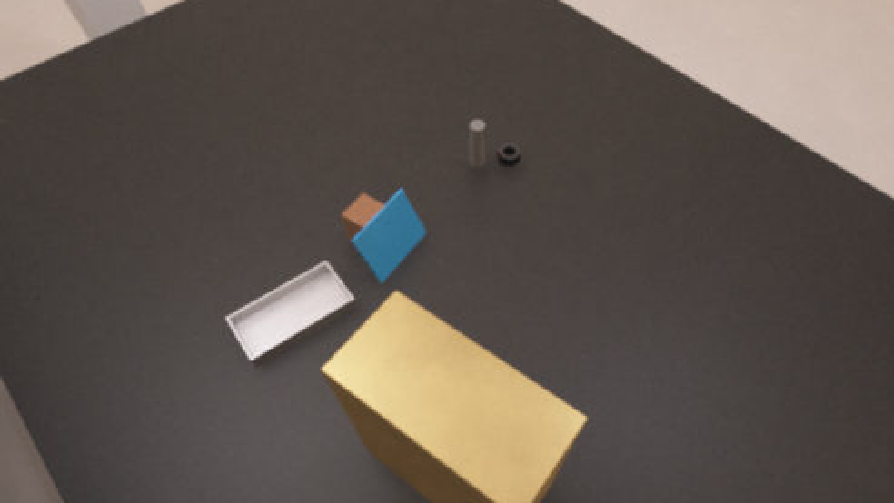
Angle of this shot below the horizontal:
55°
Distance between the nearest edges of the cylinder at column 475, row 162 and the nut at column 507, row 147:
0.9 inches
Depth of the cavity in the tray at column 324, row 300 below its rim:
0.8 inches
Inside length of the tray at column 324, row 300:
5.6 inches
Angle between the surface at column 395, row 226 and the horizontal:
63°
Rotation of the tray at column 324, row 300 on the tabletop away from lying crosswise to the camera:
35°
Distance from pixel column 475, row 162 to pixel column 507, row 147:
2.3 inches
